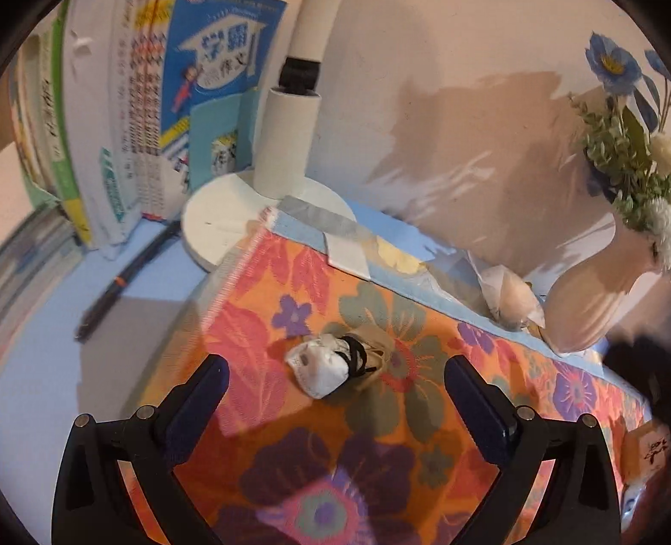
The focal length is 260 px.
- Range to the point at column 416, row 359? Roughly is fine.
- 0.17 meters
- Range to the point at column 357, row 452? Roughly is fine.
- 0.12 meters
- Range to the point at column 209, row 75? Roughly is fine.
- 0.15 meters
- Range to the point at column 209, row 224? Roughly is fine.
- 0.19 meters
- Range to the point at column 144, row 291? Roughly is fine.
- 0.15 meters
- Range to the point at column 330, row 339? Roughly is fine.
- 0.14 meters
